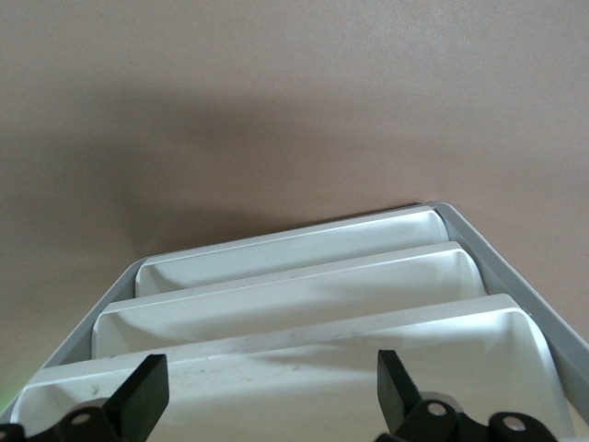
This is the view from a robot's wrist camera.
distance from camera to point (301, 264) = 12.0 in.
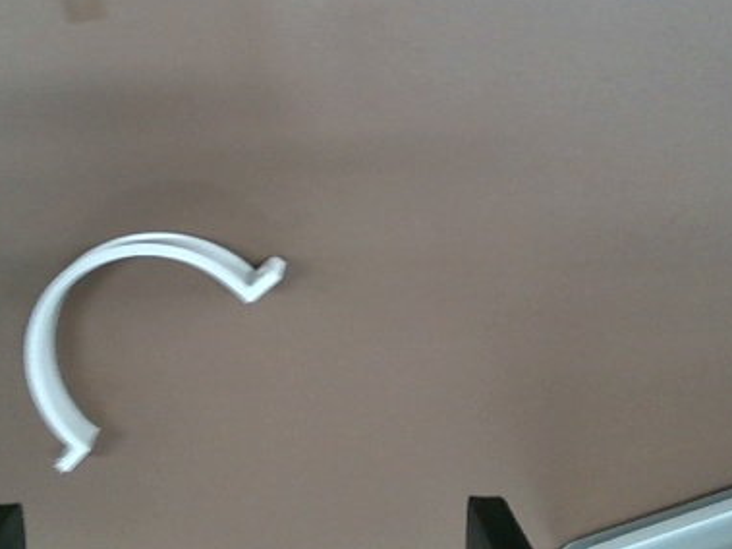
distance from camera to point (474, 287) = 18.7 in.
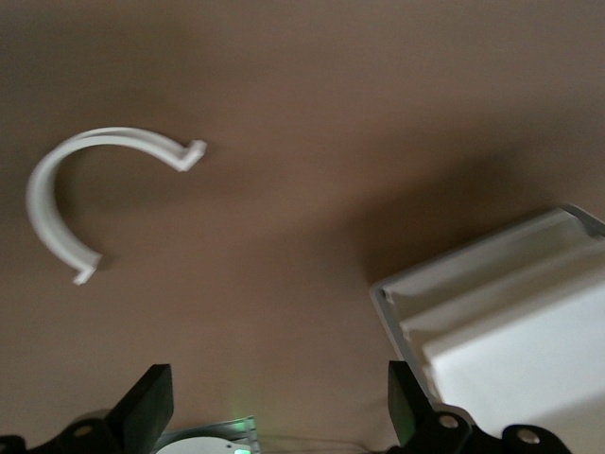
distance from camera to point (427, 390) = 14.8 in.
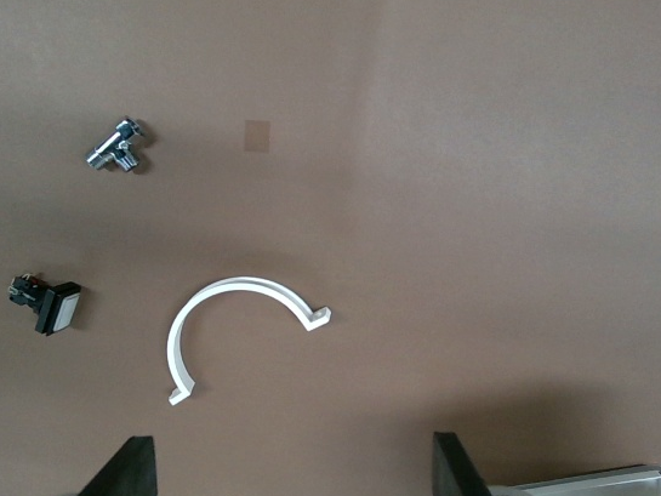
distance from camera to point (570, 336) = 20.5 in.
